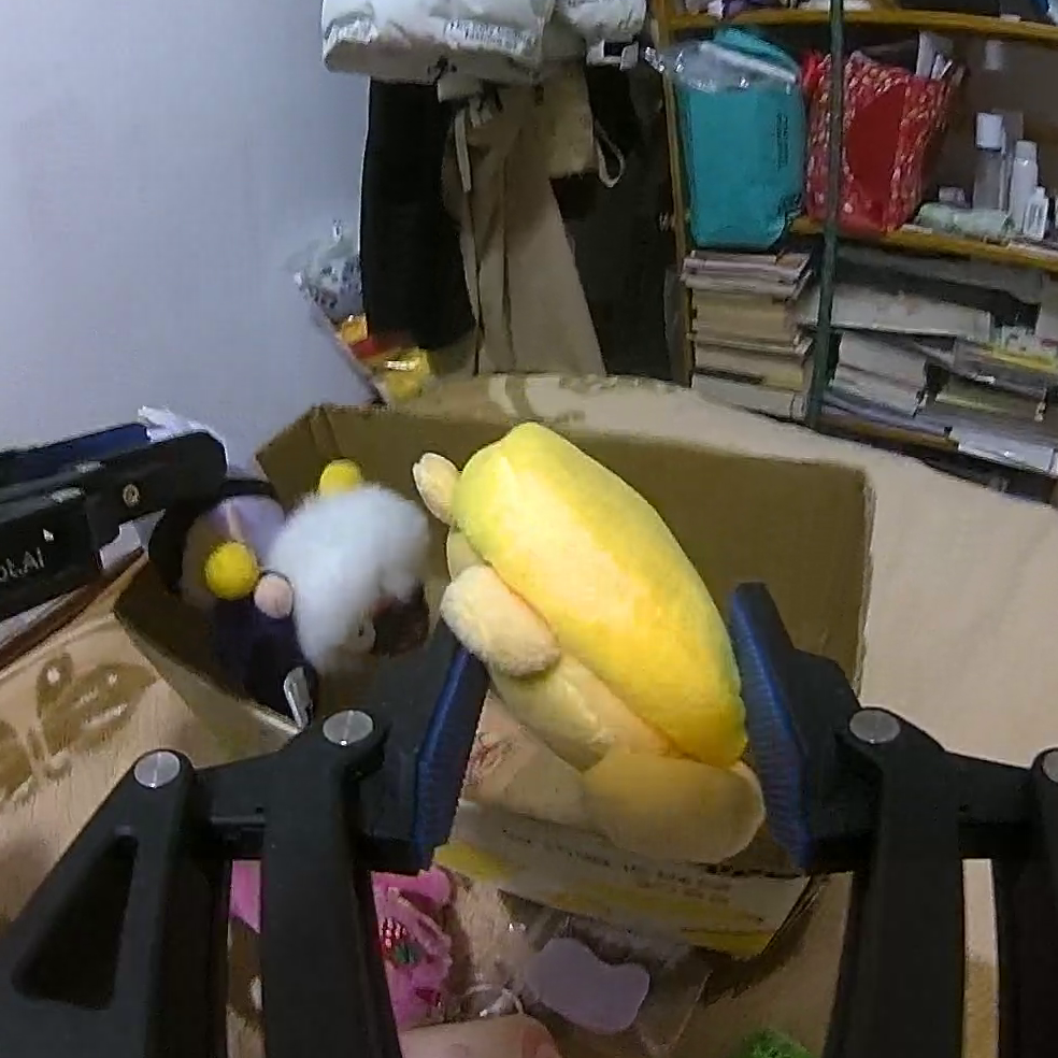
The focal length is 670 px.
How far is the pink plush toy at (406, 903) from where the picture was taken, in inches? around 6.9 inches
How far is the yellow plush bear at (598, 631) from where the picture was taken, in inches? around 3.7 inches
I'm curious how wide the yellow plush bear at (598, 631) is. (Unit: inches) around 1.5 inches
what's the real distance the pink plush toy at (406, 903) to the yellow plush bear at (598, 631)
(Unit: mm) around 169 millimetres
